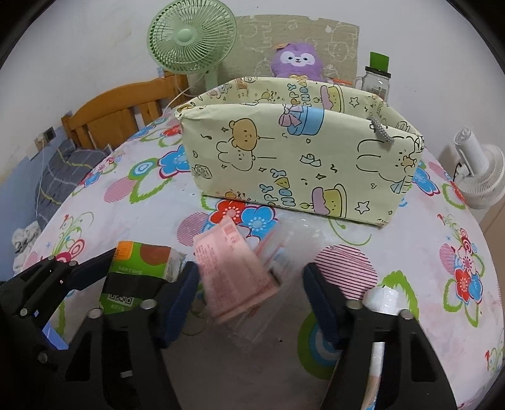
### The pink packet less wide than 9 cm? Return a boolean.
True

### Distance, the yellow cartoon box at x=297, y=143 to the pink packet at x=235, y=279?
About 10.7 cm.

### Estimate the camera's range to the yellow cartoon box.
About 12.4 cm.

